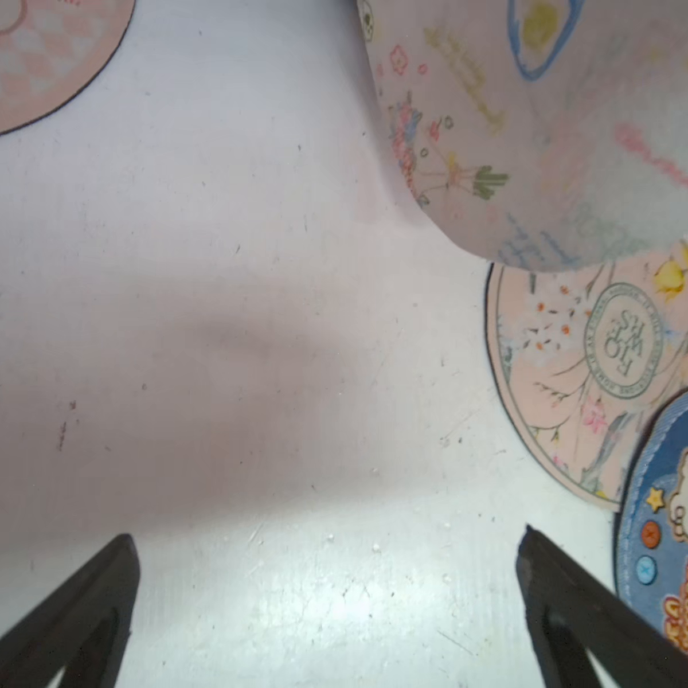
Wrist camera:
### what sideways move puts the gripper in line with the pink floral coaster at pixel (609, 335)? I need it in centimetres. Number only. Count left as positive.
-16.5

